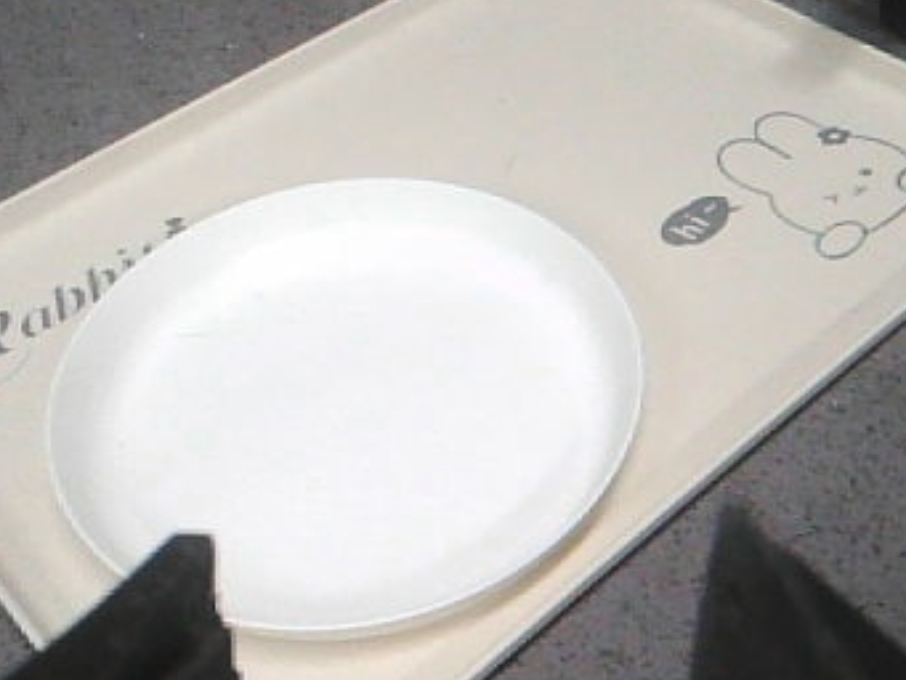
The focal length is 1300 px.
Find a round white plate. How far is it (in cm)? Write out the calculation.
Position in the image: (360, 381)
Opposite edges: (49, 409), (638, 409)
Size in the image = 638 − 49 = 589 px
Real size ≈ 18.0 cm
Distance = focal length × real size ÷ size in the image = 1300 × 18.0 ÷ 589 = 39.7 cm
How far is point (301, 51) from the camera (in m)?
0.54
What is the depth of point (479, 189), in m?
0.49
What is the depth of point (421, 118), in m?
0.52
